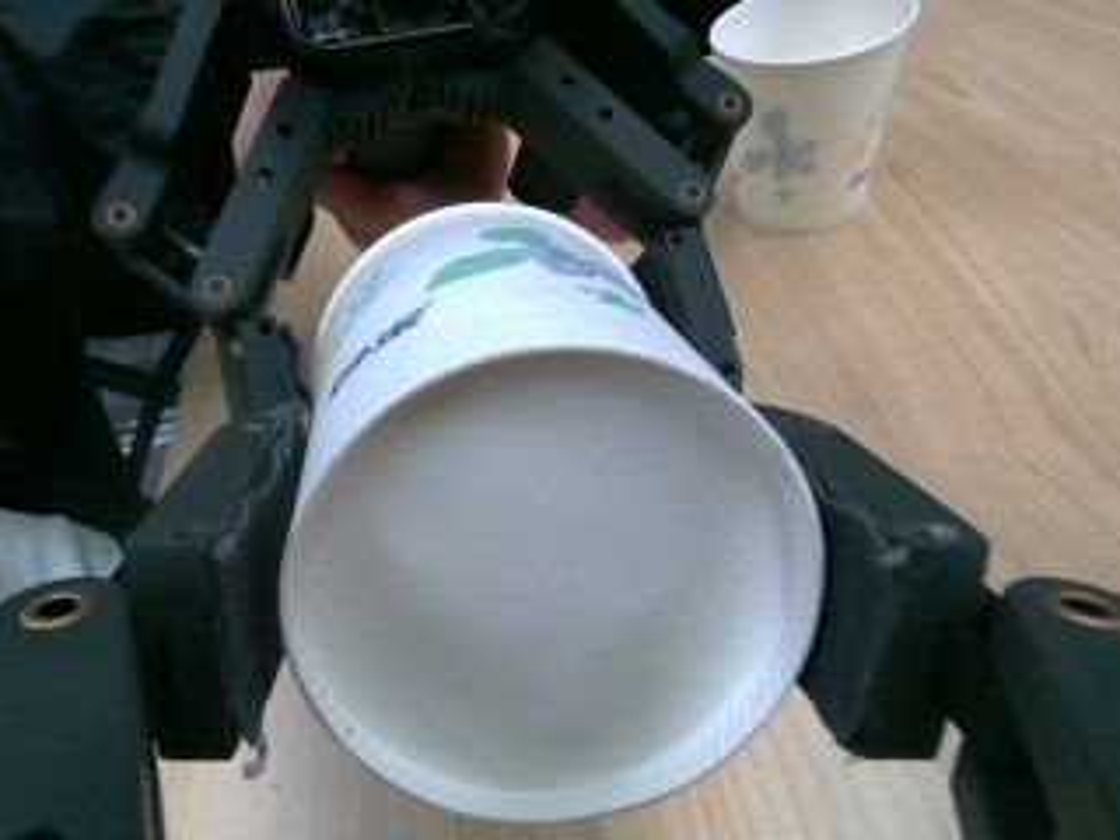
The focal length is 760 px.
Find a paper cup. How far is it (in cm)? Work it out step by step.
Location: (554, 565)
Opposite edges: (303, 483), (819, 557)
Apparent span = √((819 − 303)² + (557 − 483)²) = 521 px
True span ≈ 5.0 cm
Distance from the camera = focal length × true span ÷ apparent span = 760 × 5.0 ÷ 521 = 7.3 cm
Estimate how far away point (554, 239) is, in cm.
10.8
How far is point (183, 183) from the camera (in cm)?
14.6
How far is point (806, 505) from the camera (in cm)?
7.3
